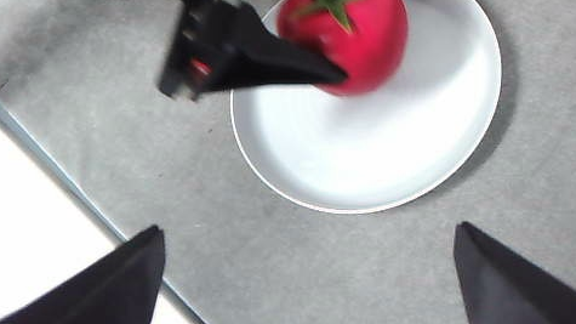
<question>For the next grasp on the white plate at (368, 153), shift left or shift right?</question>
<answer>Pretty sure it's right.</answer>
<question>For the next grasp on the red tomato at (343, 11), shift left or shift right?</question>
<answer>Pretty sure it's right.</answer>
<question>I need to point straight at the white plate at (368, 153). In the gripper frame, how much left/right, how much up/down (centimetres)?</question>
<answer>Shift 3.8 cm to the right and 8.5 cm down.</answer>
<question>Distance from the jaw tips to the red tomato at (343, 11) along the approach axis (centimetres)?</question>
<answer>Close to 19.0 cm.</answer>
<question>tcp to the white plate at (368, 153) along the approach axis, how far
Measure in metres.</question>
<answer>Something like 0.222 m.</answer>
